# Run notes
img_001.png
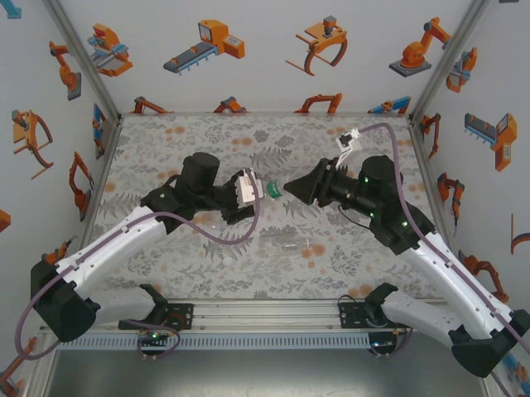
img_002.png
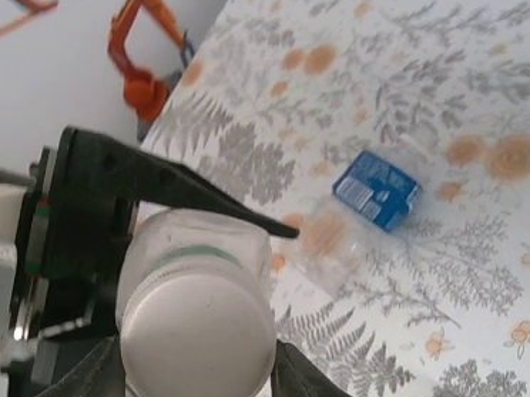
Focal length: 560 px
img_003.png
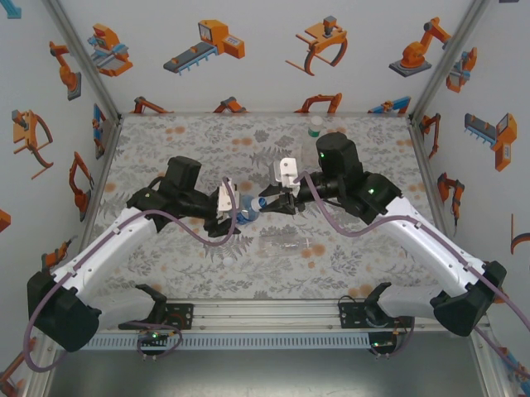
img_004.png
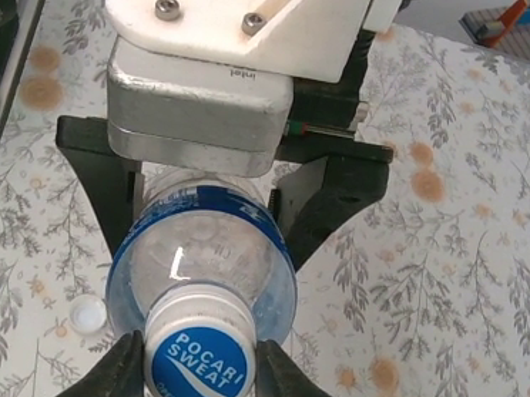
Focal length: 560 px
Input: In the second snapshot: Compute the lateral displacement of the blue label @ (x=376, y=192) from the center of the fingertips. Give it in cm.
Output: Right 13.6 cm.
